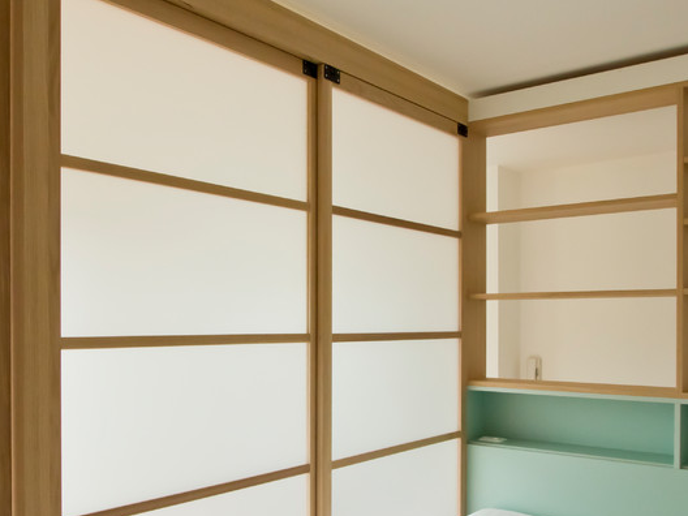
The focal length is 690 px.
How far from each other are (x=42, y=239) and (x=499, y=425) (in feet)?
7.76

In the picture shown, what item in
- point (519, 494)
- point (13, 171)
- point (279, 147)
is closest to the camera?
point (13, 171)

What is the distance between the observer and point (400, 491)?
2.82m

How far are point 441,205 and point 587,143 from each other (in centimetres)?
128

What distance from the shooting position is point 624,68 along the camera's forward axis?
2.79 metres

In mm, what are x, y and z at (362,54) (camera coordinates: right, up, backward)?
(77, 783, -2693)

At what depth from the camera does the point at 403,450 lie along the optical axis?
284cm

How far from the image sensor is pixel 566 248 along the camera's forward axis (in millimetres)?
4565

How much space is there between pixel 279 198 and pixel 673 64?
5.37 ft

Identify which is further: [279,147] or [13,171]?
[279,147]

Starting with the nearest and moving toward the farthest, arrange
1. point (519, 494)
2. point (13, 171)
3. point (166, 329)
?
point (13, 171) < point (166, 329) < point (519, 494)

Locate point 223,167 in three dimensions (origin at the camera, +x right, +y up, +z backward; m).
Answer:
(-0.37, 0.28, -2.22)

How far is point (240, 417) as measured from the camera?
2.22 m

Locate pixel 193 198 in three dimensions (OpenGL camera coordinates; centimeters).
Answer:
(-45, 18, -214)

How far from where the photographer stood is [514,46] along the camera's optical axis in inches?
106

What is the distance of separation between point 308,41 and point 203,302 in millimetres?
992

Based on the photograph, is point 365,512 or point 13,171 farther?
point 365,512

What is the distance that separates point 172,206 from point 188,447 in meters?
0.71

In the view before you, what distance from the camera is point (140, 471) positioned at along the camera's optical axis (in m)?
1.94

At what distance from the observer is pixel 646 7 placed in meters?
2.31

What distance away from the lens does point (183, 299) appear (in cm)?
208

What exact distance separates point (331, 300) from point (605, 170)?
2.65 metres
